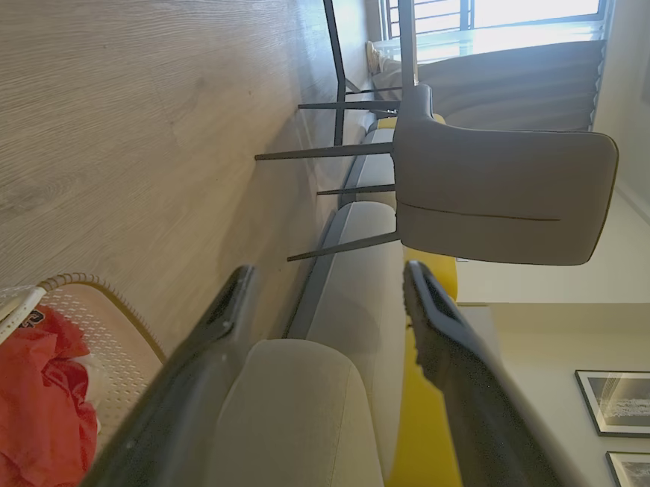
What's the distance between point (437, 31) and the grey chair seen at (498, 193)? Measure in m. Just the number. 3.32
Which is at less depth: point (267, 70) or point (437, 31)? point (267, 70)
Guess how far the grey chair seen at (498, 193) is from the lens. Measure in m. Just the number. 0.95
